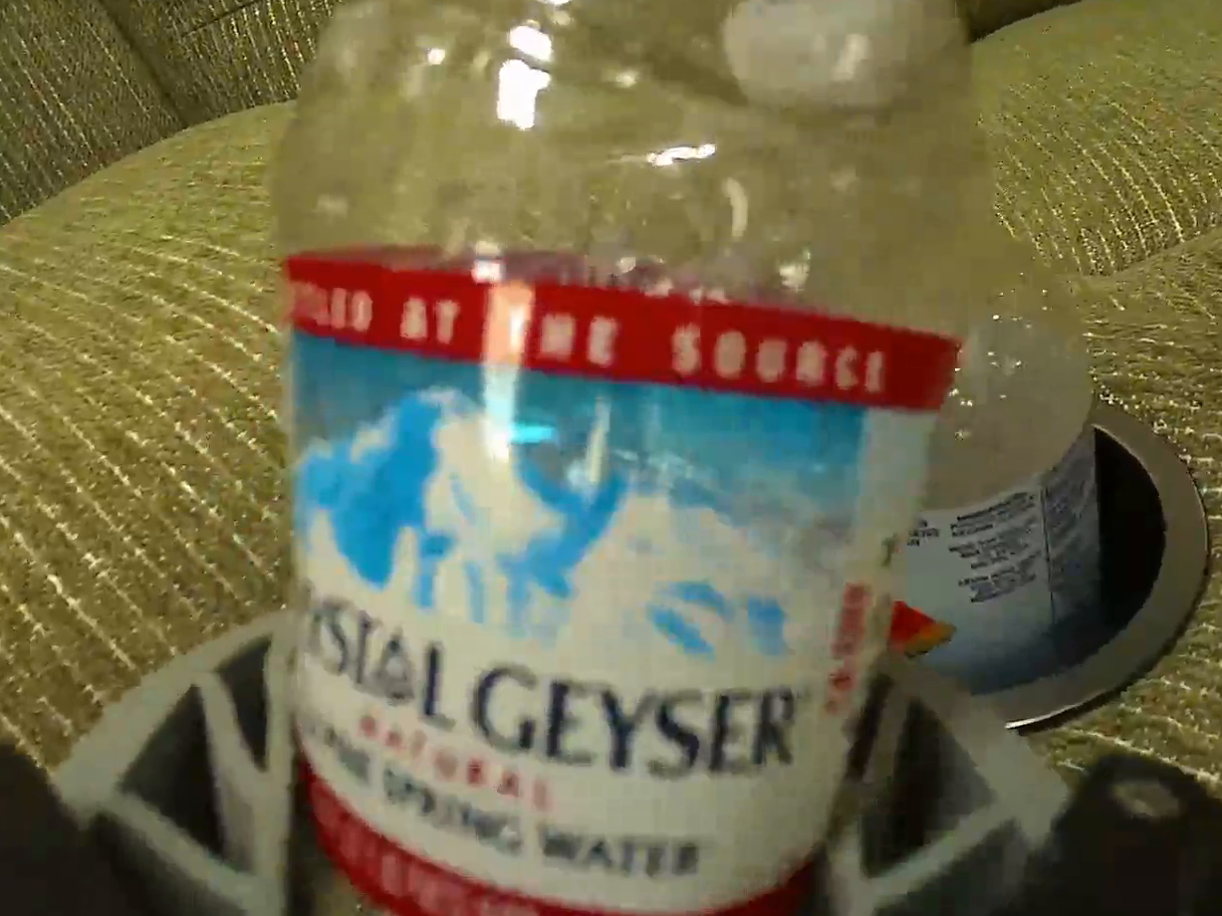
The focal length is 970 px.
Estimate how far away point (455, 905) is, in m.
0.073
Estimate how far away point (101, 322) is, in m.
0.244
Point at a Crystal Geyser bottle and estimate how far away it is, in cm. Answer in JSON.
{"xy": [629, 184], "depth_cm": 8.0}
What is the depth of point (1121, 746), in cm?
15.8
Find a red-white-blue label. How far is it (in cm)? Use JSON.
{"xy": [604, 520], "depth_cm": 6.9}
